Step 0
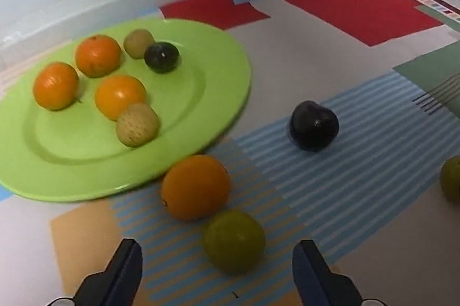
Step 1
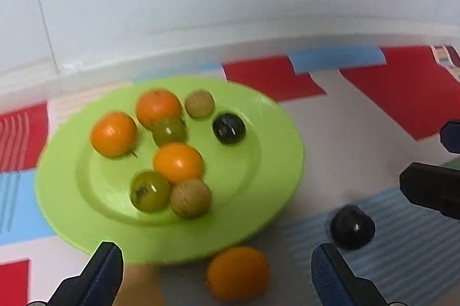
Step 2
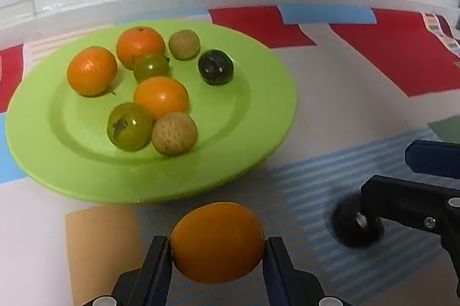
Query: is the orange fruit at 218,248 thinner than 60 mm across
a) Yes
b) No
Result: a
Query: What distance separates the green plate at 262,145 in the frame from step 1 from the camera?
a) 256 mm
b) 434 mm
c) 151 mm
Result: a
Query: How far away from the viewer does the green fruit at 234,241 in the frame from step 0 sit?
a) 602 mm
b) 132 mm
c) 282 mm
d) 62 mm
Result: b
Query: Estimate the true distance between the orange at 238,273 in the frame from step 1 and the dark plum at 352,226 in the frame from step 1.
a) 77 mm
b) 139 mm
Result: a
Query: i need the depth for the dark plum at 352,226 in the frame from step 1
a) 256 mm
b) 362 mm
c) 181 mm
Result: c
